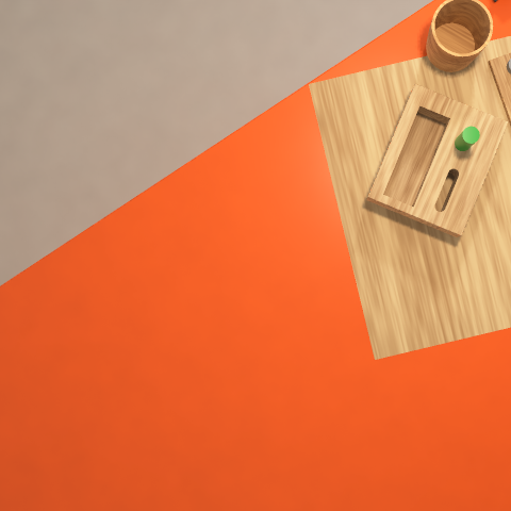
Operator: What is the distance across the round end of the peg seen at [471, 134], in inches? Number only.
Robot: 0.8
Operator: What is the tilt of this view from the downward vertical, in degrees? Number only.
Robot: 5
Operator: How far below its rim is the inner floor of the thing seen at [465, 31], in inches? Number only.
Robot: 3.1
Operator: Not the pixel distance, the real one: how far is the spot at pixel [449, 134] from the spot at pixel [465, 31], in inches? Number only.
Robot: 5.6
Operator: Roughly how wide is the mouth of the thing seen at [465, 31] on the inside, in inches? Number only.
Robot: 2.5
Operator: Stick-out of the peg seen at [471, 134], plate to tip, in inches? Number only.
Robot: 2.3
